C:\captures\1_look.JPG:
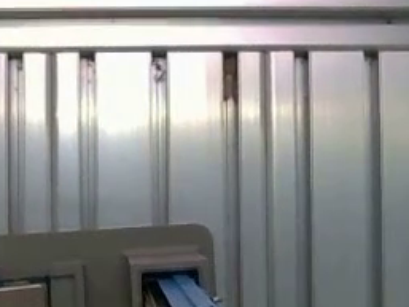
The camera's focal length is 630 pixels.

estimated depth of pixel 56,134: 34.4 centimetres
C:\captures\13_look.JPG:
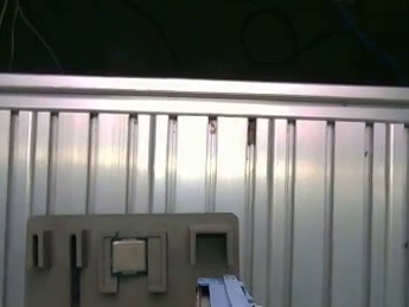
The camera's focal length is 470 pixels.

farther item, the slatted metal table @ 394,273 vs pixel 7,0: pixel 7,0
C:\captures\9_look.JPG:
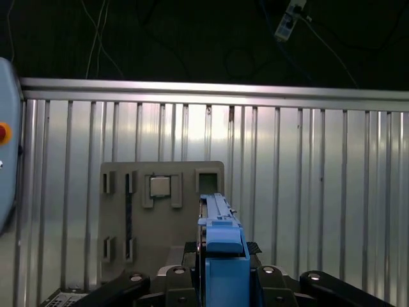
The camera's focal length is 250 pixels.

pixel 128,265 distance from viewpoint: 41.8 centimetres
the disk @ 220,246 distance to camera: 12.4 centimetres
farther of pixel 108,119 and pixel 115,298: pixel 108,119
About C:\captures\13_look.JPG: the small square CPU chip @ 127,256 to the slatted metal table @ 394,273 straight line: 26.9 centimetres
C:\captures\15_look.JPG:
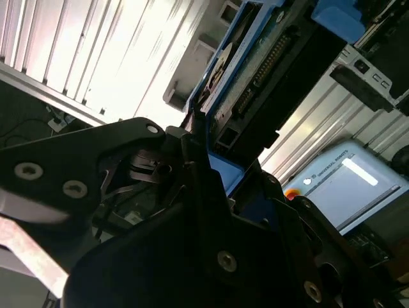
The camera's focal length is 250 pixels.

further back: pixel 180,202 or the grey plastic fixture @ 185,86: the grey plastic fixture @ 185,86
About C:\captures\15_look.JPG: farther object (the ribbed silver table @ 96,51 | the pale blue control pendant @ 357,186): the pale blue control pendant
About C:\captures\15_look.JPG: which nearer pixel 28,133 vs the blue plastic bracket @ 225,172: the blue plastic bracket @ 225,172
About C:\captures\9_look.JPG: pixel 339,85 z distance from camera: 129.0 centimetres
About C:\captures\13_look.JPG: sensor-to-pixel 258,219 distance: 47.1 centimetres
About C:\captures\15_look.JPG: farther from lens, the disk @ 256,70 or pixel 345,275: the disk @ 256,70
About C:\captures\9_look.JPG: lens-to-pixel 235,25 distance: 127.5 centimetres
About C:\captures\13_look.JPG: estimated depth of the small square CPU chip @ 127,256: 44.4 centimetres
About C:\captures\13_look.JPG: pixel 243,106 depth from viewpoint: 48.7 centimetres
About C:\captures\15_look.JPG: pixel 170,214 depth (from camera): 7.8 centimetres
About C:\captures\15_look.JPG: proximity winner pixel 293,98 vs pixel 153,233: pixel 153,233
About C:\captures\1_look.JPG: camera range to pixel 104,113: 34.9 centimetres
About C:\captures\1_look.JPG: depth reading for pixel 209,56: 36.1 centimetres
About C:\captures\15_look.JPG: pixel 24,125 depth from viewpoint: 147.7 centimetres
